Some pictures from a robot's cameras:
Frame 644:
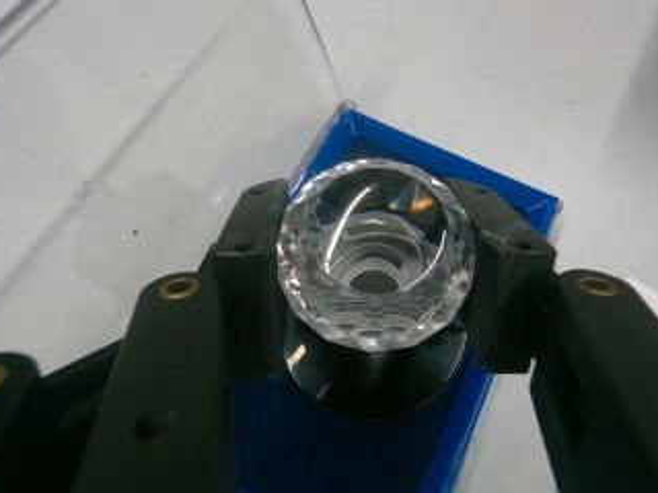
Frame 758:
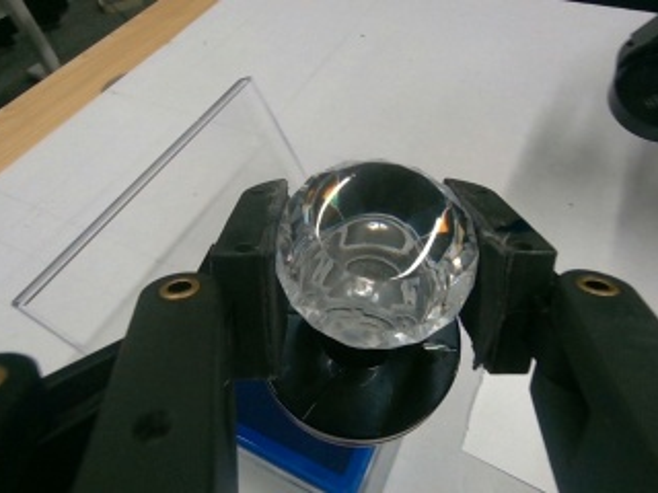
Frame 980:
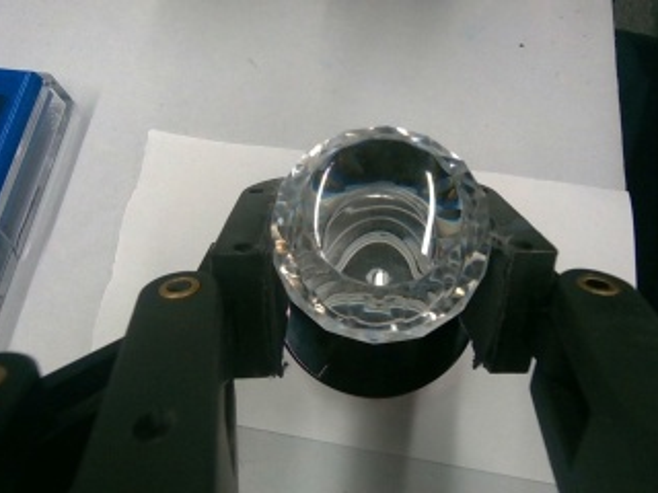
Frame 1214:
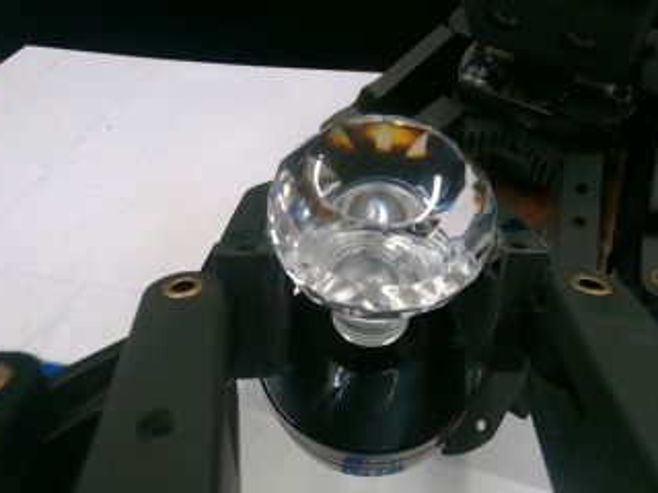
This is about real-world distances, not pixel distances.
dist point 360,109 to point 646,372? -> ~11.3 centimetres
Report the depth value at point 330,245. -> ~7.3 centimetres
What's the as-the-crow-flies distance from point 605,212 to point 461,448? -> ~7.7 centimetres
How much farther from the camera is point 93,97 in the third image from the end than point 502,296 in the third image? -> 31.8 centimetres
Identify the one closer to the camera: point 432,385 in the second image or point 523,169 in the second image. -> point 432,385 in the second image
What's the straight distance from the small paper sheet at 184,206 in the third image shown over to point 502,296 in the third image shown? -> ~10.2 centimetres
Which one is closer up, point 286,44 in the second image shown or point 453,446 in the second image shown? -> point 453,446 in the second image shown
